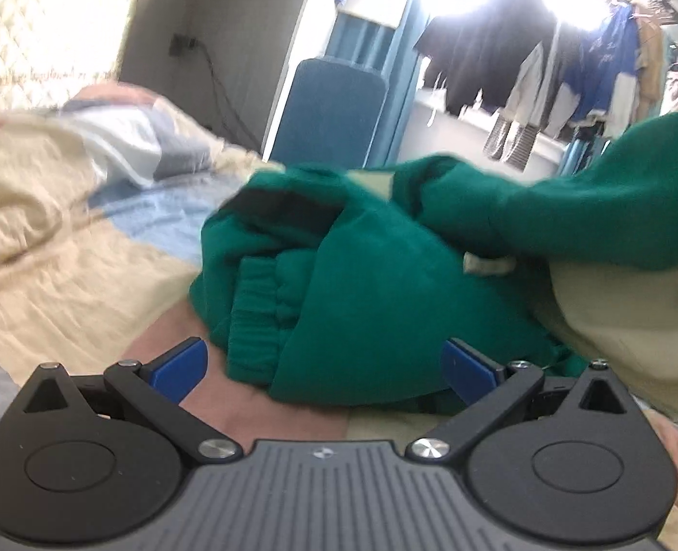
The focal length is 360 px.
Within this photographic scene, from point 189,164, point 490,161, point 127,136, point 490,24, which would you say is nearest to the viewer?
point 127,136

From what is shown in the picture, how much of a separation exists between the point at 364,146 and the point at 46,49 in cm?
123.5

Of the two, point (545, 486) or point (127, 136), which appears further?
point (127, 136)

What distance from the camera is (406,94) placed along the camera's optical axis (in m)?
2.174

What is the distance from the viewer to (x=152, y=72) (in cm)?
115.0

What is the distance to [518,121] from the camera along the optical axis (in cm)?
161.6

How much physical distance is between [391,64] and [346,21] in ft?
1.395

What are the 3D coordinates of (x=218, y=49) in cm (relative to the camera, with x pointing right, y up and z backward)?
(-51.3, 96.2, -129.2)

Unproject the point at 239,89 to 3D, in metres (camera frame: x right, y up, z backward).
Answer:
(-0.423, 0.791, -1.385)

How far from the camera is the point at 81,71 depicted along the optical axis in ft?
2.481

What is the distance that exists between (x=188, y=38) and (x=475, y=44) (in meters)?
1.233

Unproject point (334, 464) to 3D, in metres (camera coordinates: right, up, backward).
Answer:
(-0.001, -0.033, -0.059)

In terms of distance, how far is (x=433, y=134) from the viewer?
92.16 inches

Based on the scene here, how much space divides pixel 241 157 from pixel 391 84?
5.753ft

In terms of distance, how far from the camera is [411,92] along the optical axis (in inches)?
85.17

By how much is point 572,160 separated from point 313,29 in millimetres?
1669

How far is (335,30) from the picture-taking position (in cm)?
201.6

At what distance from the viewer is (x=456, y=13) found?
4.453 feet

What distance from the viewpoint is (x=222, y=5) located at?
3.912 feet

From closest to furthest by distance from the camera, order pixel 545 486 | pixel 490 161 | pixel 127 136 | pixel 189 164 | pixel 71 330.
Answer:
1. pixel 545 486
2. pixel 71 330
3. pixel 127 136
4. pixel 189 164
5. pixel 490 161

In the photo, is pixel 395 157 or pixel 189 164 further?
pixel 395 157

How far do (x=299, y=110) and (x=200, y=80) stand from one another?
0.466 m

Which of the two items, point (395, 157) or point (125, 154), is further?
point (395, 157)
